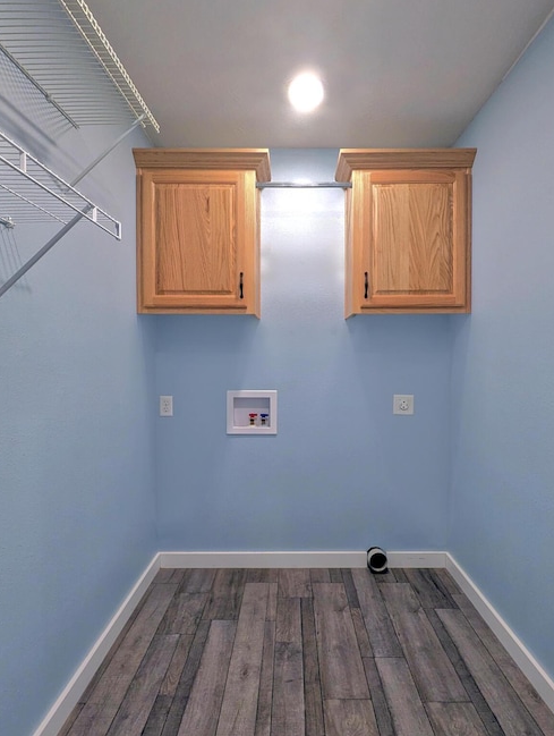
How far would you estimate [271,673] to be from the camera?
6.07ft

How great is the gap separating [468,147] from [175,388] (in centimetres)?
199

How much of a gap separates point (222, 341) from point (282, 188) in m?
0.92

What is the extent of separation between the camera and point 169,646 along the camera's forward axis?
6.66 ft

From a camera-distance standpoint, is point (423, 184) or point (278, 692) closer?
point (278, 692)

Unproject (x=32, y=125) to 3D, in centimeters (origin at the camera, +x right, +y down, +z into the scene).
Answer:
(-72, -71, 142)

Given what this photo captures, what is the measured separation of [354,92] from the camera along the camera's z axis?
6.70 feet

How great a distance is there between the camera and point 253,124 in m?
2.35

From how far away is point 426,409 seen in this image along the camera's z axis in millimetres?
2697

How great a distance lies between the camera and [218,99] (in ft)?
6.94

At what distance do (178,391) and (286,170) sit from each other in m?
1.39

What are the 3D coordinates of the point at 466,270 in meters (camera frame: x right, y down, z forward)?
(0.96, -0.50, 2.38)

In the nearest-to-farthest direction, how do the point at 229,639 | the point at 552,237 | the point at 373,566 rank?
1. the point at 552,237
2. the point at 229,639
3. the point at 373,566

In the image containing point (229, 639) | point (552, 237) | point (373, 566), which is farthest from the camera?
point (373, 566)

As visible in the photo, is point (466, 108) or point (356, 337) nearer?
point (466, 108)

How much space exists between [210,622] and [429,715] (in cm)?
102

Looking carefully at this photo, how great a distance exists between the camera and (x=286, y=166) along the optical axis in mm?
2671

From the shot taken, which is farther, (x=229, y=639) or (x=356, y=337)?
(x=356, y=337)

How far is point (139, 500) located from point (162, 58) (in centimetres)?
198

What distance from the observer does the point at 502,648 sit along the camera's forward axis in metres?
1.96

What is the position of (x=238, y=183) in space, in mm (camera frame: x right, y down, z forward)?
(-191, -926, 2383)

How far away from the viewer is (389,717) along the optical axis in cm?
162

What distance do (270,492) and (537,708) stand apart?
60.1 inches
